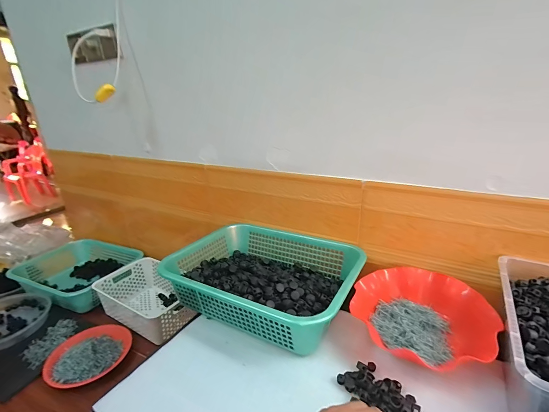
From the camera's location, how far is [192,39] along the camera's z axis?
97.0 centimetres

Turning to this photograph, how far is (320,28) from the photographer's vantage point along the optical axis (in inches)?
44.55

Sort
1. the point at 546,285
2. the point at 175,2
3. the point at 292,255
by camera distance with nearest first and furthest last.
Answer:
the point at 546,285 → the point at 292,255 → the point at 175,2

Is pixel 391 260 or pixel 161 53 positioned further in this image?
pixel 161 53

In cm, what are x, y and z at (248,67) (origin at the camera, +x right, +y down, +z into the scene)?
(-10.0, -53.2, 111.9)

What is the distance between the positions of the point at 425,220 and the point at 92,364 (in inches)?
33.89

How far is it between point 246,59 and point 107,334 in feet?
3.401

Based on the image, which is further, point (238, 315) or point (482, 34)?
point (482, 34)

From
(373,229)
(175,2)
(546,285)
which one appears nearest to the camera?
(546,285)

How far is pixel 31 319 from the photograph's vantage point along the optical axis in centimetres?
93.1

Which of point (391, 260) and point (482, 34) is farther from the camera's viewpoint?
point (482, 34)

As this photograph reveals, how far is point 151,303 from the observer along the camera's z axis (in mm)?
1025

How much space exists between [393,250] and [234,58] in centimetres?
88.0

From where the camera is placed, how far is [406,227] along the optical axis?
62.7 cm

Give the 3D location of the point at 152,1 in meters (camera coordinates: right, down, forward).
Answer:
(-0.355, -0.593, 0.844)

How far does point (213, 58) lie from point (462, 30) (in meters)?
0.940

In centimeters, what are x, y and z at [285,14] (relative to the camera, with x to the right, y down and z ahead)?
(4.0, -71.4, 108.3)

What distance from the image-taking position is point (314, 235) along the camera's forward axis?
0.758 metres

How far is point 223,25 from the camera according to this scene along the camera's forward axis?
1015mm

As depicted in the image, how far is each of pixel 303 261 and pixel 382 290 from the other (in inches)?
8.42

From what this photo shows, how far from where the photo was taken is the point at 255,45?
109.8 centimetres

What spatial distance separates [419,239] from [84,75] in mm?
1049

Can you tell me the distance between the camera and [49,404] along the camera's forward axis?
0.675 meters
